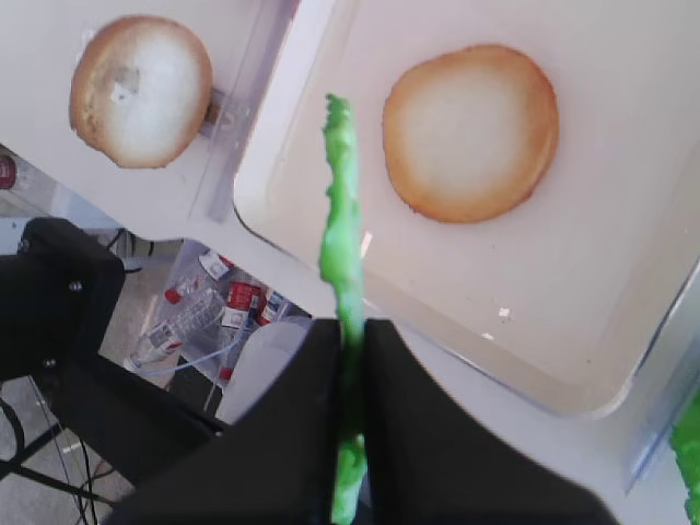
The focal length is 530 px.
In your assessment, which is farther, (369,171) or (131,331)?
(131,331)

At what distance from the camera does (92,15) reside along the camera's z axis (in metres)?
0.436

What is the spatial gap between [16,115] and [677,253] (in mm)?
524

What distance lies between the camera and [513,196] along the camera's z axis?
28.7cm

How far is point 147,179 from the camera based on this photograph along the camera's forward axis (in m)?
0.422

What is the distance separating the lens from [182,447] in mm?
407

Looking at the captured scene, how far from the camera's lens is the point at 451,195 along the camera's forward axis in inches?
11.80

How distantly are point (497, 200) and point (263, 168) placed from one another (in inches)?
6.27

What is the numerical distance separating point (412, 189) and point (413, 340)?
0.304 ft

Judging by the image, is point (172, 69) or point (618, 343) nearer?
point (618, 343)

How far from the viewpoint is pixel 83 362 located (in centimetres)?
46.0

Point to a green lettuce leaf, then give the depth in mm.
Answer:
(341, 230), 119 mm

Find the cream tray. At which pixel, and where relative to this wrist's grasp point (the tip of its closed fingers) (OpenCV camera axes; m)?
[613,275], offset (0.136, -0.010, 0.158)

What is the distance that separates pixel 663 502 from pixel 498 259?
149 mm

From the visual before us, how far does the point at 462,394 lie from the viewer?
12.52 inches

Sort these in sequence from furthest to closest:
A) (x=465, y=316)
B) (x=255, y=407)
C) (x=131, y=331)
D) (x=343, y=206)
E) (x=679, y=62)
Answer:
(x=131, y=331)
(x=465, y=316)
(x=679, y=62)
(x=343, y=206)
(x=255, y=407)

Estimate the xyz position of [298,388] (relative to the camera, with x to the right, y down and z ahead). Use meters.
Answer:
(-0.009, 0.023, 0.086)

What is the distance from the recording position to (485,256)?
1.009ft

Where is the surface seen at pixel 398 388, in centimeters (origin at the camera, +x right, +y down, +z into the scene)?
(0.7, 2.3, 8.6)
